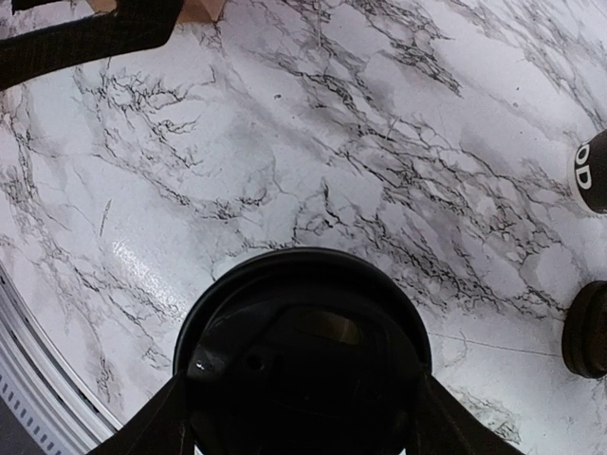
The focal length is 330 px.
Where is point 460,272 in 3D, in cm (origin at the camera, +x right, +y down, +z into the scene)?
(11.8, 3.4, 21.3)

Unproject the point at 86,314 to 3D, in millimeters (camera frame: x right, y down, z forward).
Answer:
(-166, 71, 216)

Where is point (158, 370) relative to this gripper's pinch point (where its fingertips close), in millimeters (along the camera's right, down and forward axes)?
(-103, 56, 118)

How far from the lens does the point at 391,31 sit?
22.9cm

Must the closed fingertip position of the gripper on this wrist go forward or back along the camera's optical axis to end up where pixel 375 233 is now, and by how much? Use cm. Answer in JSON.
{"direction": "forward", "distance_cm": 12.3}

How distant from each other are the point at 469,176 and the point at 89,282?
0.30m

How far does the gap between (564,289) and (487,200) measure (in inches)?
4.45

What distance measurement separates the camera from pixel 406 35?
0.23 meters

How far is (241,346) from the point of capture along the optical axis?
0.08m

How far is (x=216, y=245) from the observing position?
218 mm

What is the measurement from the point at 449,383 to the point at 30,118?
432mm

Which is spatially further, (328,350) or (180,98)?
(180,98)

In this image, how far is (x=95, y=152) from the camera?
0.23 metres

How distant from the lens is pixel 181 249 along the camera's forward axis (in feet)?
0.72

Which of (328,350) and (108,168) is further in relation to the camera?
(108,168)

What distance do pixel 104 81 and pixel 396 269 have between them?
0.28 m

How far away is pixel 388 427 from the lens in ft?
0.25

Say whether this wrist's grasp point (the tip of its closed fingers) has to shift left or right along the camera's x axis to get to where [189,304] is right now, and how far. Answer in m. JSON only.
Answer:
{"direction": "left", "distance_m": 0.075}

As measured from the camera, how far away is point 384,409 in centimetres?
7.5

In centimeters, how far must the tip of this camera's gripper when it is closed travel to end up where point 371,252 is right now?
13.6

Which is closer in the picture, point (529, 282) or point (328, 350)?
point (328, 350)

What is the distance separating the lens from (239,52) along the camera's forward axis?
23.0 cm

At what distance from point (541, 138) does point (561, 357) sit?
0.19m

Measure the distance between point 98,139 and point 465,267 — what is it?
0.986 feet

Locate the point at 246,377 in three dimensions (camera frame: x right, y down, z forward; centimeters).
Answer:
(-1.3, 3.9, 7.6)
